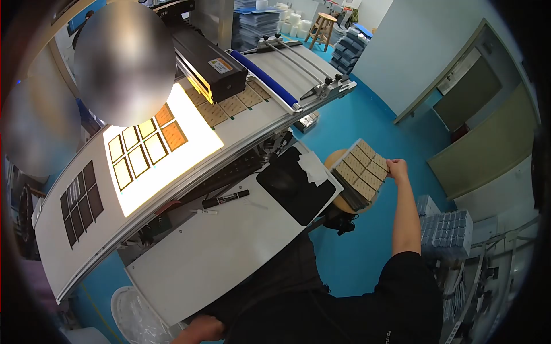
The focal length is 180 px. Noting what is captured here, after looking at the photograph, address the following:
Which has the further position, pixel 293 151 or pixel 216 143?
pixel 293 151

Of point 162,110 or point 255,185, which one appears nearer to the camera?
point 162,110

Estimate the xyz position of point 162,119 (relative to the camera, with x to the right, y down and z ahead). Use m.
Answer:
(-0.308, -0.134, 0.377)

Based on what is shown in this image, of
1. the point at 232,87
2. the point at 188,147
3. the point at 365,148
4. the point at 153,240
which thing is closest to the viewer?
the point at 232,87

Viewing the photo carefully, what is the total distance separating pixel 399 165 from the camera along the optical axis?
56.6 centimetres

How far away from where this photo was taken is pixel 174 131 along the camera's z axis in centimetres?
37.2

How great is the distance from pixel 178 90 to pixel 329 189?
22.86 inches

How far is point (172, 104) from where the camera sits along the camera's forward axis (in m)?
0.40

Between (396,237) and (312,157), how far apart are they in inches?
15.16

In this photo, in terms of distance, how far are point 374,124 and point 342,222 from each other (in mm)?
1713

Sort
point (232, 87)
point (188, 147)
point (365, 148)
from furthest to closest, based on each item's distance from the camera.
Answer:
point (365, 148), point (188, 147), point (232, 87)

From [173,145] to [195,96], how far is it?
16.6cm

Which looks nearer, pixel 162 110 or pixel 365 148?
pixel 162 110

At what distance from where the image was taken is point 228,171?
0.51 m

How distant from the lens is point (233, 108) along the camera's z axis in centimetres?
43.2

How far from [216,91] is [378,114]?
2.26 m

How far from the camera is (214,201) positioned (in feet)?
1.55

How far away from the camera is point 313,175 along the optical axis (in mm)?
577

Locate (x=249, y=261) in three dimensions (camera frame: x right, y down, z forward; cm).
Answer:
(-9.0, 27.6, 48.0)

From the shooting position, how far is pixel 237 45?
1.45 metres

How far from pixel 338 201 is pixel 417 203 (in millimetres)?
1626

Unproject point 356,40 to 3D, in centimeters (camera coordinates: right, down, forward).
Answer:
(104.4, -176.7, 174.2)

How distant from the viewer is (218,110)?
16.59 inches
